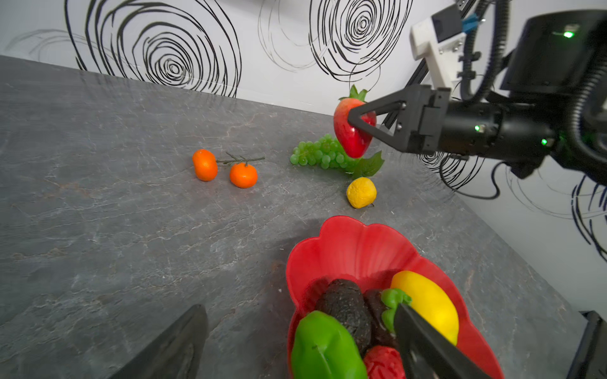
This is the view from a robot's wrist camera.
Operator: which is closer to the gripper's fingertips, the dark avocado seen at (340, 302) or the lemon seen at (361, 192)? pick one.
a: the lemon
b: the dark avocado
Robot: b: the dark avocado
Operator: As seen in the picture, which way should the gripper move horizontally to close the gap between itself and the bowl seen at (361, 253)?
a: left
b: right
Robot: b: right
Operator: From the camera's viewpoint, does the bowl seen at (361, 253) sit closer or farther than the dark avocado?
a: farther
b: closer
Robot: a: farther
Operator: Measured from the bowl seen at (361, 253), is the lemon up or down in the camera frame?
a: down
b: up
Robot: b: up
